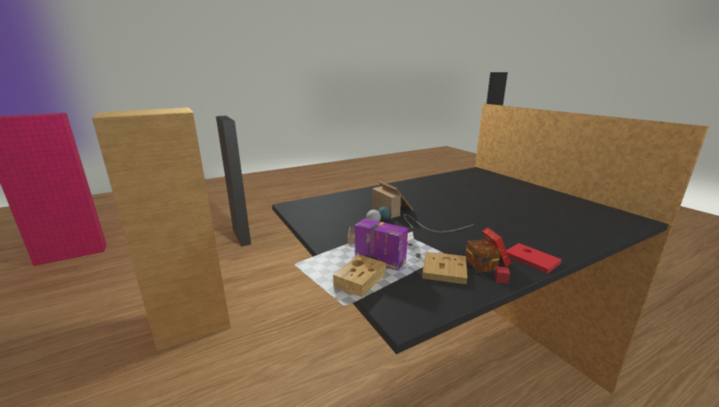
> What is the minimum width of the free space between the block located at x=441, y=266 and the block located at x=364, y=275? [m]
0.109
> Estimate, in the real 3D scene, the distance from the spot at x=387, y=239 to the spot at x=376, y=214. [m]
0.317
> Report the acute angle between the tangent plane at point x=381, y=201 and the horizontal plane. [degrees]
90
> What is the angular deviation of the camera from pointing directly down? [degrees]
69
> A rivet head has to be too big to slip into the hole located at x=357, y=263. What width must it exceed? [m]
0.037
